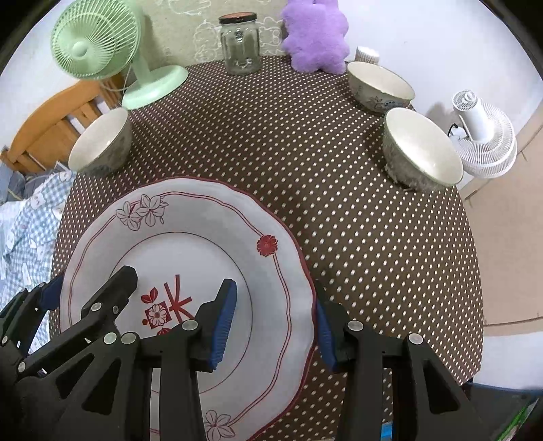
Of the surface at (250, 152) and the surface at (217, 330), which one is farther from the camera? That's the surface at (250, 152).
Of the surface at (185, 97) and the surface at (341, 326), which one is farther from the camera? That's the surface at (185, 97).
Of the surface at (253, 384) and the surface at (147, 110), which one is farther from the camera? That's the surface at (147, 110).
Depth to the surface at (372, 148), please. Somewhere near 264 mm.
How much is the distance from the surface at (185, 97) to the surface at (253, 384)? That's roughly 439 mm.
